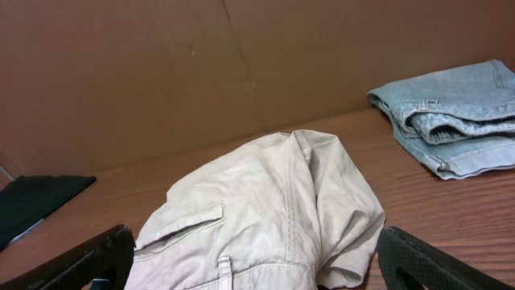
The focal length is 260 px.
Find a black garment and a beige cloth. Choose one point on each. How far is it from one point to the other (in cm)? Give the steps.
Black garment: pixel (35, 194), depth ≈ 72.5 cm
Beige cloth: pixel (267, 222), depth ≈ 24.2 cm
Offset in the image plane ≈ 63.3 cm
Depth offset = 72.5 − 24.2 = 48.3 cm
Straight-line distance = √(offset in the image plane² + depth offset²) = √(63.3² + 48.3²) = 79.6 cm
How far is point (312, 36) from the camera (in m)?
0.528
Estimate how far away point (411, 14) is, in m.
0.492
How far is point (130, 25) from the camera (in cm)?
54.9
